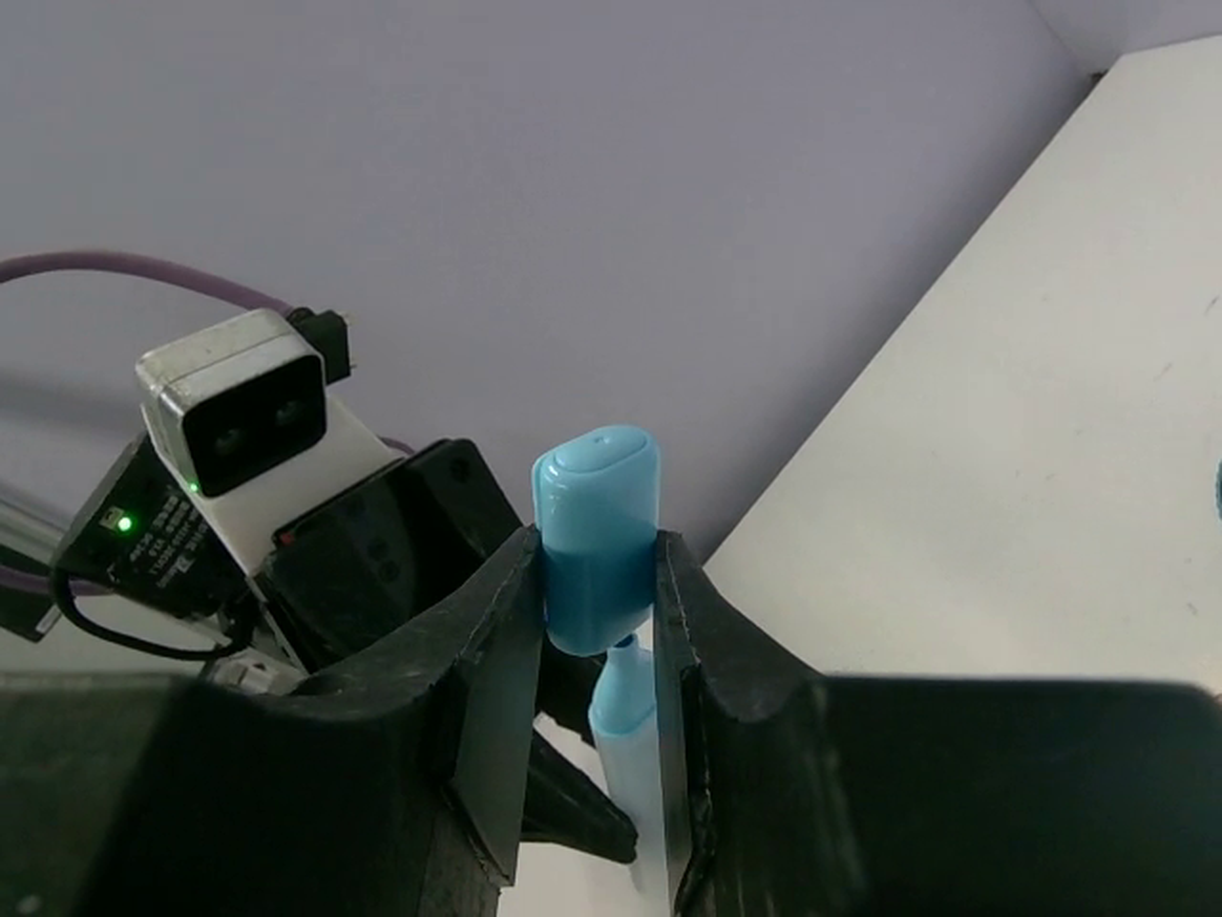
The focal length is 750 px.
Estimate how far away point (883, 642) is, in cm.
58.2
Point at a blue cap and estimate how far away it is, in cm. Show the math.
Position in the image: (596, 482)
Endpoints: (543, 541), (653, 541)
Size in the image = 653 - 543 = 110 px
Physical size ~ 2.0 cm
Distance from the camera = focal length * physical size / size in the image = 750 * 2.0 / 110 = 13.6 cm
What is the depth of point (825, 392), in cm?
86.2
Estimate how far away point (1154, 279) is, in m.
0.569
